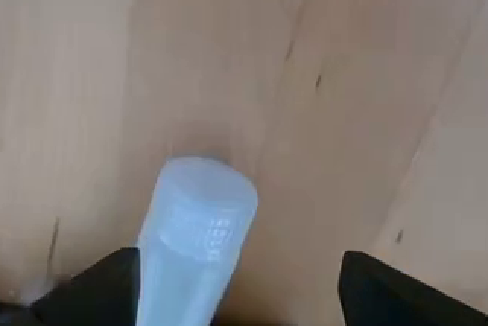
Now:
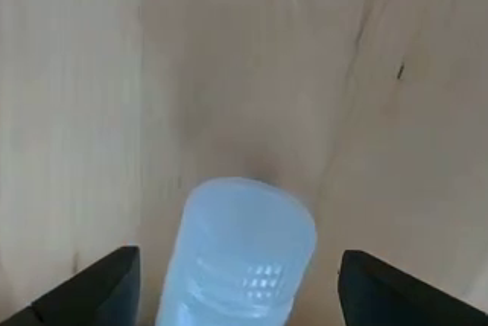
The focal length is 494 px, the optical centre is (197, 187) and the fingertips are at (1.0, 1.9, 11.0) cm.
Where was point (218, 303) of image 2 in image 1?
[184, 250]
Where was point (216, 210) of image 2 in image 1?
[184, 181]
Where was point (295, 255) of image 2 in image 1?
[238, 212]
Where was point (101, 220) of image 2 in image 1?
[81, 188]
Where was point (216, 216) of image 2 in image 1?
[184, 185]
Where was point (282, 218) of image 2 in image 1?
[233, 189]
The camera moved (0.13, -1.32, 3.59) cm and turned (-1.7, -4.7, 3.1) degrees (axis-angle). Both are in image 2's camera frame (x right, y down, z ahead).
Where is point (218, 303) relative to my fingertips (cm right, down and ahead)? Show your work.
In image 1: (184, 250)
Lens distortion: small
Without the rotation = (184, 250) rotated by (1.7, 4.7, -3.1) degrees = (228, 235)
Parallax in y = 235 - 303 = -68 px
Pixels from centre = 235 - 187 = 48 px
Depth = (focal length · move down - pixels from centre · move ahead) / parallax = (494 · (-1.32) - 48 · 3.59) / (-68) = (-652.08 - 172.32) / (-68) = -824.4 / (-68) = 12.1 cm
Right of the camera = (x - centre x) · depth / focal length = (218 - 197) · 12.1 / 494 = 0.5 cm
Down from the camera = (y - centre y) · depth / focal length = (303 - 187) · 12.1 / 494 = 2.8 cm
Offset = (right, down, depth) - fingertips = (0.5, 2.8, 12.1) - (1.0, 1.9, 11.0) = (-0.5, 0.9, 1.1) cm
Would closing now pinch that exact spot? maybe
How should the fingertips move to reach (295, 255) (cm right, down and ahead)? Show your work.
In image 1: (238, 212)
Lens distortion: small
Without the rotation = (238, 212) rotated by (1.7, 4.7, -3.1) degrees = (280, 194)
Parallax in y = 194 - 255 = -61 px
Pixels from centre = 194 - 187 = 7 px
Depth = (focal length · move down - pixels from centre · move ahead) / parallax = (494 · (-1.32) - 7 · 3.59) / (-61) = (-652.08 - 25.13) / (-61) = -677.21 / (-61) = 11.1 cm
Right of the camera = (x - centre x) · depth / focal length = (295 - 197) · 11.1 / 494 = 2.2 cm
Down from the camera = (y - centre y) · depth / focal length = (255 - 187) · 11.1 / 494 = 1.5 cm
Offset = (right, down, depth) - fingertips = (2.2, 1.5, 11.1) - (1.0, 1.9, 11.0) = (1.2, -0.4, 0.1) cm
Would closing now pinch that exact spot? yes
